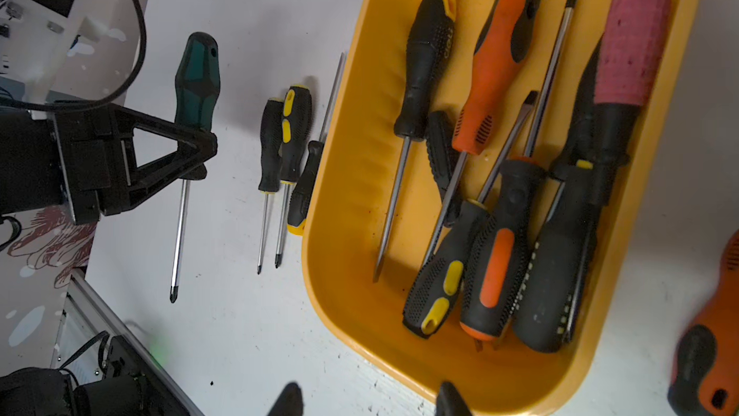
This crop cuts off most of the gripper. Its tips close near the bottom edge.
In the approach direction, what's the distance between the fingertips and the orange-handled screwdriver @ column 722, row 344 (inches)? The orange-handled screwdriver @ column 722, row 344: 2 inches.
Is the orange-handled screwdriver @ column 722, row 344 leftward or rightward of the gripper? Right.
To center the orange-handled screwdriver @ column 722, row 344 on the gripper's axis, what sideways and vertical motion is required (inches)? Go 6 inches right and 1 inch down.
